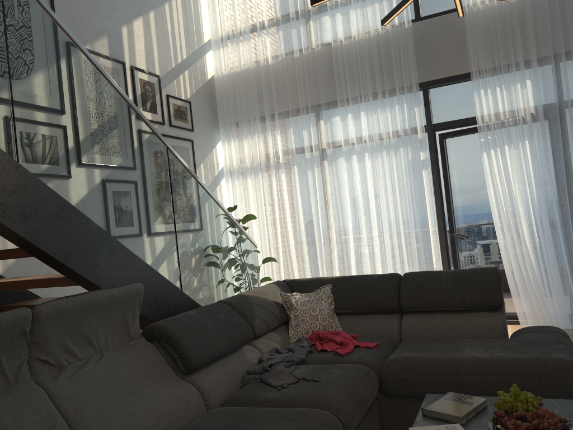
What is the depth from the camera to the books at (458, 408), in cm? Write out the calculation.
Opposite edges: (421, 410), (486, 400)
True size across the view ≈ 27.7 cm
Apparent size = √((486 - 421)² + (410 - 400)²) = 66 px
Focal length ≈ 500 px
Distance = focal length × true size / apparent size = 500 × 27.7 / 66 = 209.8 cm
